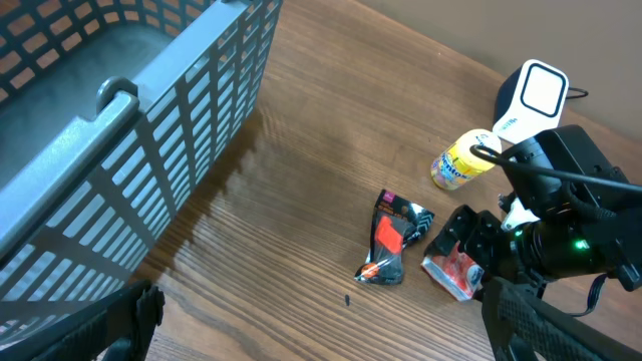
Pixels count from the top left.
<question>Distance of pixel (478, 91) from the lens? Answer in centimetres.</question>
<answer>62 cm</answer>
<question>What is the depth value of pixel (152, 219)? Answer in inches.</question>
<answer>11 in</answer>
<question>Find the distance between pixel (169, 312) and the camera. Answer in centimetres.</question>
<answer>35 cm</answer>
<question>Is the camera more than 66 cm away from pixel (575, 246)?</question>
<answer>nope</answer>
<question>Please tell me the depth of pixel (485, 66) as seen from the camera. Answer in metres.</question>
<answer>0.66 m</answer>
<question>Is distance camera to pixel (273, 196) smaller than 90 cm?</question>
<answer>yep</answer>
